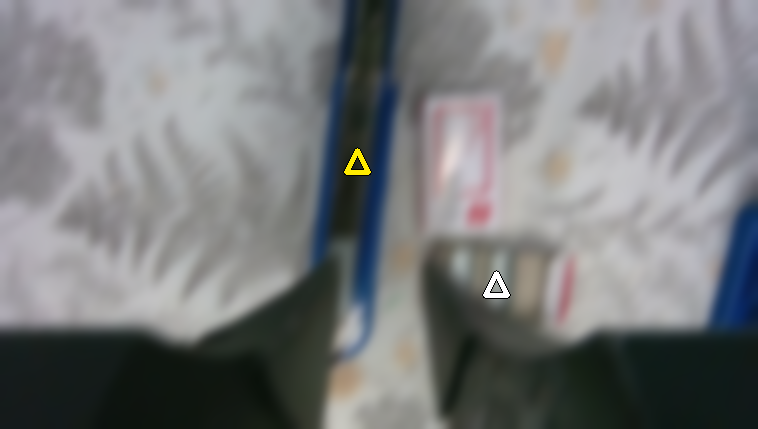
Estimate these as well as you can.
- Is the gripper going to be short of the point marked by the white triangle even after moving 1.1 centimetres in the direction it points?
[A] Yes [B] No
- A
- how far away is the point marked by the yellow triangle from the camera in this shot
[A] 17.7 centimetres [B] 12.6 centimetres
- A
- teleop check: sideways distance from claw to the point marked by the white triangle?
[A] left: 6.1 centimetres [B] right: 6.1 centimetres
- B
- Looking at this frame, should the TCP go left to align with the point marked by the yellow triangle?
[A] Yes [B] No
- A
